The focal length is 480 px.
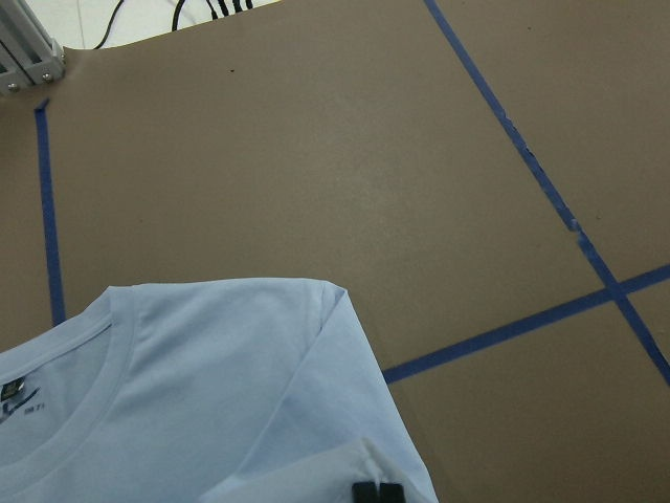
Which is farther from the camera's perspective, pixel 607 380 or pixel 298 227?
pixel 298 227

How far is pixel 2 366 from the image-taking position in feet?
1.149

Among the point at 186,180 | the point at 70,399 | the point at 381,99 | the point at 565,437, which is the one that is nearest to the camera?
the point at 565,437

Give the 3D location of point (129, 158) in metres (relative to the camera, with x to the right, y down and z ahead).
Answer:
(-0.184, -0.081, 0.431)

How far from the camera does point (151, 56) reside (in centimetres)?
48.8

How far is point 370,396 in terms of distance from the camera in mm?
321

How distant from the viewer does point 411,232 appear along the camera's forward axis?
38.5cm

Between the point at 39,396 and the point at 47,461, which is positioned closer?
the point at 47,461

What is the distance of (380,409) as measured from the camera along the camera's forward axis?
318mm

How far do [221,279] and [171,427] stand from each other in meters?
0.111

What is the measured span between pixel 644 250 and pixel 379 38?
308 millimetres

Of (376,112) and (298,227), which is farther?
(376,112)

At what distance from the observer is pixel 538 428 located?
31.7 cm

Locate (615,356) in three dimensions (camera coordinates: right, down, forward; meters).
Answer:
(0.193, 0.074, 0.335)

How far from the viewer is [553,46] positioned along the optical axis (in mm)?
468

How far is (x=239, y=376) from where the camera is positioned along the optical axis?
1.118 ft

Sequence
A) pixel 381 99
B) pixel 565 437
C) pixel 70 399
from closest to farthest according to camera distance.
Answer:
pixel 565 437 → pixel 70 399 → pixel 381 99

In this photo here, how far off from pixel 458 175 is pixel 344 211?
100mm

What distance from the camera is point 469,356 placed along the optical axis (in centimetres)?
34.0

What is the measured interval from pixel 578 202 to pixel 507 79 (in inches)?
5.54

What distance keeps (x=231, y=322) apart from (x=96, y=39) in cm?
52.4

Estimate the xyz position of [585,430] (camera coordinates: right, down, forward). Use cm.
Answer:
(16.2, 11.7, 31.5)

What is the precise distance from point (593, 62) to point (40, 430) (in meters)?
0.551
